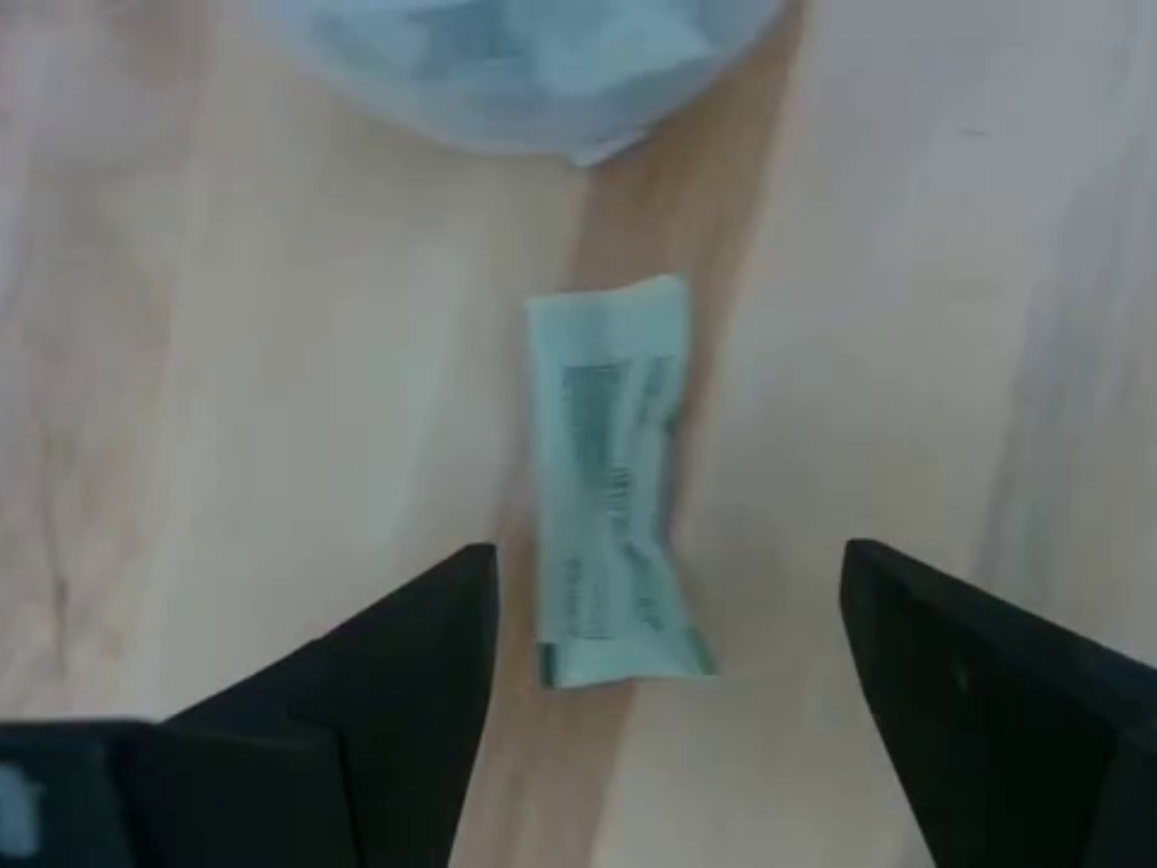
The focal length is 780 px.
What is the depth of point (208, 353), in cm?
13.5
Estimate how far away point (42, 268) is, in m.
0.141
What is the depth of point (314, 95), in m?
0.134
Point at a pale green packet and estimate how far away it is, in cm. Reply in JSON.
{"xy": [618, 635], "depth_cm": 11.8}
